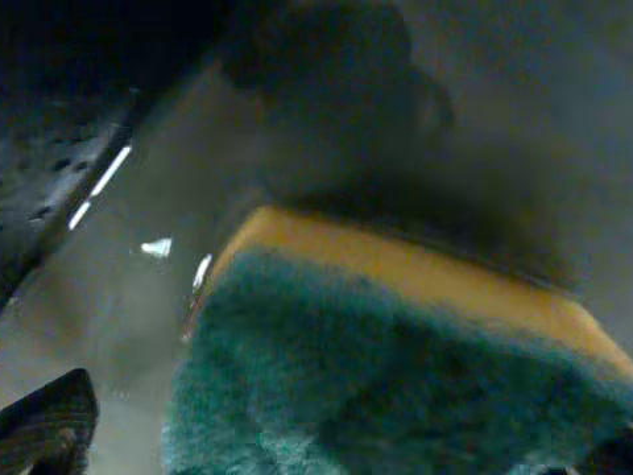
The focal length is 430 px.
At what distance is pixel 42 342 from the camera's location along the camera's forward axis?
99 mm

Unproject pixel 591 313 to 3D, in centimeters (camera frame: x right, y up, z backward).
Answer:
(5.8, -1.6, -9.3)

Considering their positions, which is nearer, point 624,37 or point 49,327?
point 624,37

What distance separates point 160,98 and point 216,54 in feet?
0.045

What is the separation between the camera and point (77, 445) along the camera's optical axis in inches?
3.35

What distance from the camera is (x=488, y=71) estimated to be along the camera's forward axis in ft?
0.252

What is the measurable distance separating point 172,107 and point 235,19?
20 millimetres

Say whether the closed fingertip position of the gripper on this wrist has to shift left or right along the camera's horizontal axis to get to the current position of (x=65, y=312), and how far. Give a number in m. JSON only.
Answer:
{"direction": "left", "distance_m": 0.053}

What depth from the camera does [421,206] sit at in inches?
3.36

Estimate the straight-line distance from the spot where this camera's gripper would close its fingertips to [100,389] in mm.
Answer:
49

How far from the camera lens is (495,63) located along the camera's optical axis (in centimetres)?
7.6

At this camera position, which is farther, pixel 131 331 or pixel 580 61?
pixel 131 331

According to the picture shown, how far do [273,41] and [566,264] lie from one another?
7.2 cm

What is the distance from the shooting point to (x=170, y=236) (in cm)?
8.9

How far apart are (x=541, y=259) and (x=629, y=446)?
0.037 meters

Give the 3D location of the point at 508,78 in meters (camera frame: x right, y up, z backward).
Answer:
(0.034, 0.028, -0.077)

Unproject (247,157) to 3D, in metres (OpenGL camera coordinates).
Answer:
(-0.014, 0.016, -0.083)

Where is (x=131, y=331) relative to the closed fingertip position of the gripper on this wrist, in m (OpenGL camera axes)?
(-0.038, 0.012, -0.002)

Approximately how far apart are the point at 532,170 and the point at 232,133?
57 mm

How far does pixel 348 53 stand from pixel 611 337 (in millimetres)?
81

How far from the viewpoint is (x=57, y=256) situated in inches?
3.60

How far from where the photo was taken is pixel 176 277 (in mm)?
92

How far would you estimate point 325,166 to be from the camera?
8.3 centimetres

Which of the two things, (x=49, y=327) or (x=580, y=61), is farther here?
(x=49, y=327)
